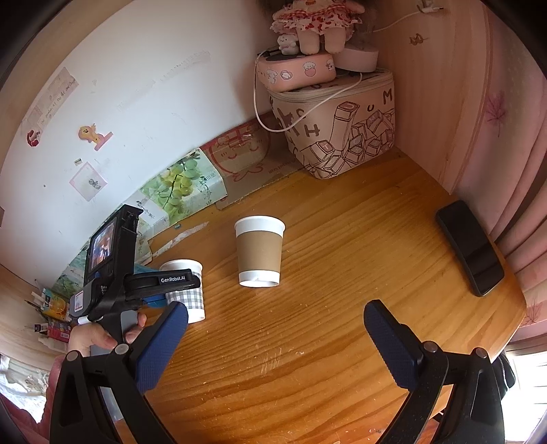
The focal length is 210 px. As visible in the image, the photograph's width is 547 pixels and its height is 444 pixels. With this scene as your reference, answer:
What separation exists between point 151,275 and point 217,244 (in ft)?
0.616

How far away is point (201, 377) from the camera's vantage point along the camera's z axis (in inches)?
10.10

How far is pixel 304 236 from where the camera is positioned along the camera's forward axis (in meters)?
0.321

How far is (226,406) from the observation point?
0.740 feet

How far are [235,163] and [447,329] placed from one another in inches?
18.98

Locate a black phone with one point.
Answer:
(470,246)

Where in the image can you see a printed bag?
[338, 129]

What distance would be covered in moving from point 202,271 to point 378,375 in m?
0.314

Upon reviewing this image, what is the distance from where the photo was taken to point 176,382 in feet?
0.856

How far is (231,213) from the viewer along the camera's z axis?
0.392m

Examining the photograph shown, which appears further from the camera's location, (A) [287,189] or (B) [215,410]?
(A) [287,189]

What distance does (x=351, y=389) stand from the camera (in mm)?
199

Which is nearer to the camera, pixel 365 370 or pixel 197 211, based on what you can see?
pixel 365 370

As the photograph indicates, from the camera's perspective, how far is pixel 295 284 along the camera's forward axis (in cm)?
28.9

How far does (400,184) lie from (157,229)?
522 millimetres

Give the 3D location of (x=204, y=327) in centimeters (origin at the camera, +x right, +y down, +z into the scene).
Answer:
(-11.3, 13.5, 29.7)

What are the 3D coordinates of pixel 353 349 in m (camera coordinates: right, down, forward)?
(0.095, 0.134, 0.224)

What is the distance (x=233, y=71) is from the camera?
0.272m

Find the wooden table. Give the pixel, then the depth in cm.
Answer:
[325, 341], 24.0 cm

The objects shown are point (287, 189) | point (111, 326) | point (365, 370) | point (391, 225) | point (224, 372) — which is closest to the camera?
point (111, 326)
